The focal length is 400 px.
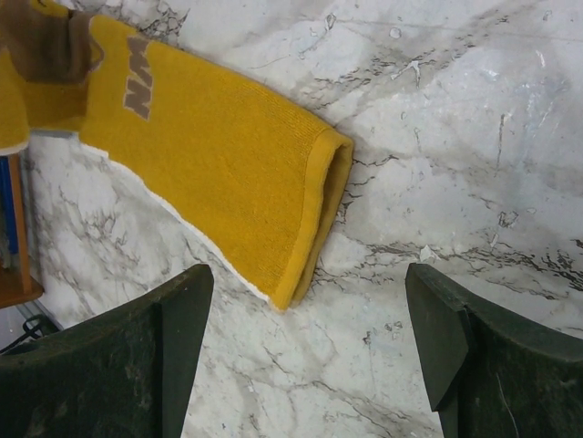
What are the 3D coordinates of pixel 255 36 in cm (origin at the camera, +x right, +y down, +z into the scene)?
(-2.2, -11.5, 25.1)

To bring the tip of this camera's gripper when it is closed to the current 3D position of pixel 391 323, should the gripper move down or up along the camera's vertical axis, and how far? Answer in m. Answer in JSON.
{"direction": "down", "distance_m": 0.039}

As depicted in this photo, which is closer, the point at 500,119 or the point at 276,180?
the point at 500,119

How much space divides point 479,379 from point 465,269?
0.112 m

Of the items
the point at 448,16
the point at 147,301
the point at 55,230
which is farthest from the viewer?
the point at 55,230

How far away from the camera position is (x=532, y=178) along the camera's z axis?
0.510 ft

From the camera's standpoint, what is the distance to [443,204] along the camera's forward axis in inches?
7.23

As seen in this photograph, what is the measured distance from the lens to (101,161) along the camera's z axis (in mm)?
428

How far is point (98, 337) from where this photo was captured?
84 millimetres

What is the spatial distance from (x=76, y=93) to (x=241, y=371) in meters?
0.282

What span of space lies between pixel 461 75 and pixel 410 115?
1.15 inches

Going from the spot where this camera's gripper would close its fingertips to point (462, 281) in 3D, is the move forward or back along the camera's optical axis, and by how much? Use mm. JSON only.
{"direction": "forward", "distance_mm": 34}

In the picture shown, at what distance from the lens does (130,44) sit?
0.326m

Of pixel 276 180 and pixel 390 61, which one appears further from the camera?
pixel 276 180

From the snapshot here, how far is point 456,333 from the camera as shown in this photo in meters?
0.092

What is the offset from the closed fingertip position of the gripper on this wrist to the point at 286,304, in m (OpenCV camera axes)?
(-0.010, 0.034, 0.100)

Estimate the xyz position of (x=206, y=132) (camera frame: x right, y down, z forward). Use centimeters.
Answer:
(-5.9, -6.1, 28.6)

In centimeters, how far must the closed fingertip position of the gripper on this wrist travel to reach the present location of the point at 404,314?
8.6

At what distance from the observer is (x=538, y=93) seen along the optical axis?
149 millimetres

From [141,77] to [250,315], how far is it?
0.679 ft

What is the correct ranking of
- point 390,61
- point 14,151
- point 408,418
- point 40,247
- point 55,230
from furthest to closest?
point 40,247, point 55,230, point 14,151, point 408,418, point 390,61

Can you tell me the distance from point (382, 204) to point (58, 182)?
463 millimetres

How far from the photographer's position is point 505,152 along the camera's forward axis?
161 millimetres

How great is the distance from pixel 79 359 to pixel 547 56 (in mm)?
179

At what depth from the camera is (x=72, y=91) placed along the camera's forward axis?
0.364 meters

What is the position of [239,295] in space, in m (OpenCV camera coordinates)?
(-0.039, 0.058, 0.305)

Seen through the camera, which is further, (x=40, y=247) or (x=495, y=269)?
(x=40, y=247)
